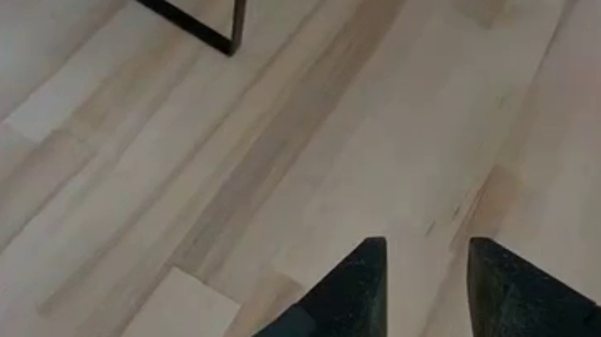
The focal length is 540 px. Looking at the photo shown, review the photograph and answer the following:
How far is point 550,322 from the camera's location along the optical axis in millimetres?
65

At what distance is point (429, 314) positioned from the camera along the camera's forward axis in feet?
1.002

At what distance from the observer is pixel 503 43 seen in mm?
397

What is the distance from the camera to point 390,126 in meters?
0.352

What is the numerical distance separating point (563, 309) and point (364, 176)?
266 mm

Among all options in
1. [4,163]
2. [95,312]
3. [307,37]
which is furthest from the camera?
[307,37]

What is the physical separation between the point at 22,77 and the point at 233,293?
16.9 cm

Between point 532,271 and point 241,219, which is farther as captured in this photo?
point 241,219

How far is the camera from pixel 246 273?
0.987ft

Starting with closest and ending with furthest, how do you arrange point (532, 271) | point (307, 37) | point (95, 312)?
point (532, 271)
point (95, 312)
point (307, 37)

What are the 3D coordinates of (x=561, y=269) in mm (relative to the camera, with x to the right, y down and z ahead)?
(170, 66, 329)

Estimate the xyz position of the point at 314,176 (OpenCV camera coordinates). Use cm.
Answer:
(1.0, 0.5, 32.9)

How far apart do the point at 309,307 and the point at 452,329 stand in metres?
0.257

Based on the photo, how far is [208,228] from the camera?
307 millimetres

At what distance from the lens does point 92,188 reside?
307 millimetres

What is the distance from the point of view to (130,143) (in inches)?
12.61

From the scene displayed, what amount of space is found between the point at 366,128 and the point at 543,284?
274mm

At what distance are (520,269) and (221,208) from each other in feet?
0.793

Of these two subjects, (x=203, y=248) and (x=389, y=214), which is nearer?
(x=203, y=248)

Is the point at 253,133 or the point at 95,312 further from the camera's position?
the point at 253,133

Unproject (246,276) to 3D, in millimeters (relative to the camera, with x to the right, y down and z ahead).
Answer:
(-28, 59, 300)

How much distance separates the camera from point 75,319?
28.0 centimetres
